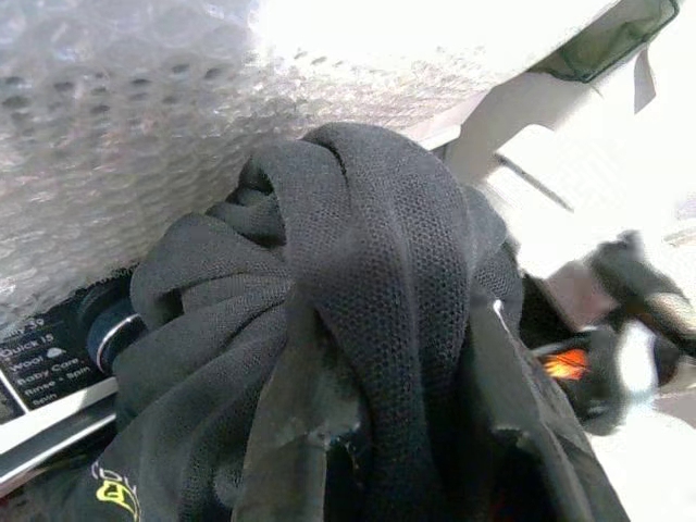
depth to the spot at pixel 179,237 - 13.0 centimetres.
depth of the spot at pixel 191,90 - 9.8 centimetres.
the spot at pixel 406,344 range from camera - 6.0 centimetres.
